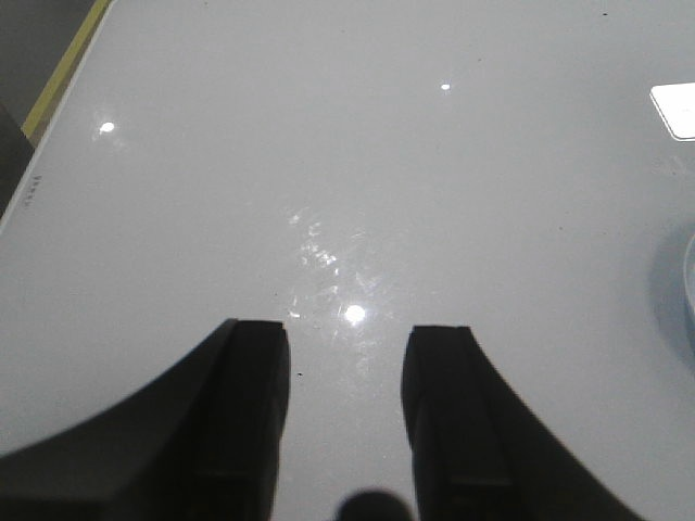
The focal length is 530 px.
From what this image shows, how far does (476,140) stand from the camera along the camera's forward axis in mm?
503

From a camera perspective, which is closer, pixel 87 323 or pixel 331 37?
pixel 87 323

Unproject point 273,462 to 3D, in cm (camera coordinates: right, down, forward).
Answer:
(-1.3, 4.0, 9.6)

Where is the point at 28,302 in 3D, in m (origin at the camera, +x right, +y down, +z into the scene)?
(-0.261, 0.054, 0.439)

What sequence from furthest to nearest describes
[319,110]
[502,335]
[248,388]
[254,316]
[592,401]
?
[319,110], [254,316], [502,335], [592,401], [248,388]

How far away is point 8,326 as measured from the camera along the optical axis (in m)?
0.427

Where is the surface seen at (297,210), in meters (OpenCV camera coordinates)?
(-0.046, -0.023, 0.472)

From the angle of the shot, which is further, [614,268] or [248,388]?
[614,268]

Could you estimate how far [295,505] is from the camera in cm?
32.4

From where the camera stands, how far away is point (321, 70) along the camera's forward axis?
0.600 metres

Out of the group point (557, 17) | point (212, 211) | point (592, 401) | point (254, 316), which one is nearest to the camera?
point (592, 401)

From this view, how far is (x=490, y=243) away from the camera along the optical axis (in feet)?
1.406

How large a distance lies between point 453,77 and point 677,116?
0.212 m

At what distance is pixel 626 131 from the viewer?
0.489m

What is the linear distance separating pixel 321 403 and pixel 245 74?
40.1cm

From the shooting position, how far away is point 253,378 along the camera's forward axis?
9.6 cm

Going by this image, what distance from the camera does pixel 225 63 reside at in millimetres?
628

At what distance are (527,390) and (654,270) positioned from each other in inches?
5.50

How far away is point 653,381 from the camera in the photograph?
0.348 meters

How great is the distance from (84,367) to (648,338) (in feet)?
1.319

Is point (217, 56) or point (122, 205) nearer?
point (122, 205)

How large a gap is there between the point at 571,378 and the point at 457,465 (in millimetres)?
315

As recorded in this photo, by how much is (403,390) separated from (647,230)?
14.82 inches
